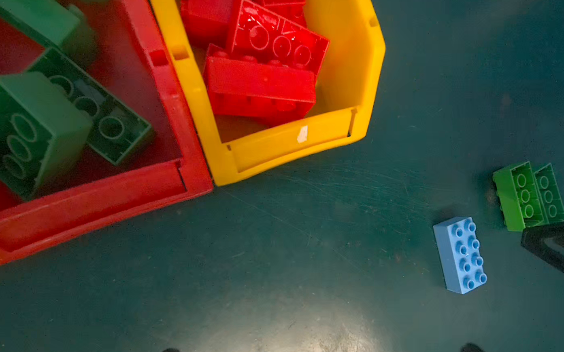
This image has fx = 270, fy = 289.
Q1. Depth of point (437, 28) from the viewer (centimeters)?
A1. Roughly 27.0 cm from the viewpoint.

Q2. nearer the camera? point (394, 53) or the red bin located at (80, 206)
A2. The red bin located at (80, 206), it seems.

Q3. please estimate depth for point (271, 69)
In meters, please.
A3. I'd estimate 0.165 m.

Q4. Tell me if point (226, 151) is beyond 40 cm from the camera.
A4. nope

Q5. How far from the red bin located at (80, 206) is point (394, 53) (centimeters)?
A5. Roughly 26.7 cm.

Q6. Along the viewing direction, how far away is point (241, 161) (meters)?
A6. It's about 0.175 m away.

